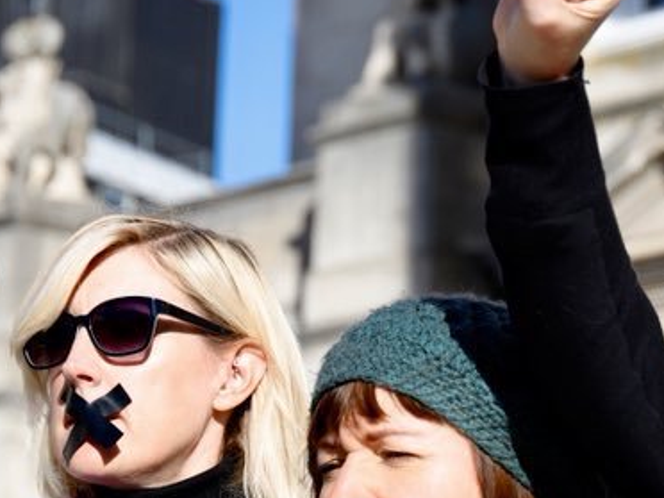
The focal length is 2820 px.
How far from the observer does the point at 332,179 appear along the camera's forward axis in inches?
623

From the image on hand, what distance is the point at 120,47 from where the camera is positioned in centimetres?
6410

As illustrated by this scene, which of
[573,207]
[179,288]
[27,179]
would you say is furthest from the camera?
[27,179]

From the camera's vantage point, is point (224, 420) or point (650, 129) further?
point (650, 129)

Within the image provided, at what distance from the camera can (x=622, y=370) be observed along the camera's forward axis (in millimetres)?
3459

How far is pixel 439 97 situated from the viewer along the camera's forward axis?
15.4 metres

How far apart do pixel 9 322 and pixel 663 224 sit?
13.8ft

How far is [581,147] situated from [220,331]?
1.02 metres

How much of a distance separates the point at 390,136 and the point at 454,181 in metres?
0.43

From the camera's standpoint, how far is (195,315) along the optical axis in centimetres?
430

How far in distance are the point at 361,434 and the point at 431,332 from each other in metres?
0.17

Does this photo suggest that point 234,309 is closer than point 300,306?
Yes

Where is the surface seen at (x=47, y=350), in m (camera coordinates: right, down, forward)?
(-0.42, 0.15, 4.23)

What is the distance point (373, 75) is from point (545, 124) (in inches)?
487

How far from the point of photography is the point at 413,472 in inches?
145

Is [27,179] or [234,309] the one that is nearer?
[234,309]

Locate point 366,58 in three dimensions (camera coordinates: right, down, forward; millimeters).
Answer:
(208, -1146, 16936)

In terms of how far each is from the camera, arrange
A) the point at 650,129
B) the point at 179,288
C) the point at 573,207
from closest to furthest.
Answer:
the point at 573,207 → the point at 179,288 → the point at 650,129

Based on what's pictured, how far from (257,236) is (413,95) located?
1.74 metres

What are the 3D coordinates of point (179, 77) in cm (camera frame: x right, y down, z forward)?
(-351, -396, 6549)

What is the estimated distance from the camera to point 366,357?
3753 mm

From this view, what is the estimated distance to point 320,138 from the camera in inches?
631

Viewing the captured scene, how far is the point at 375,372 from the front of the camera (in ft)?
12.2
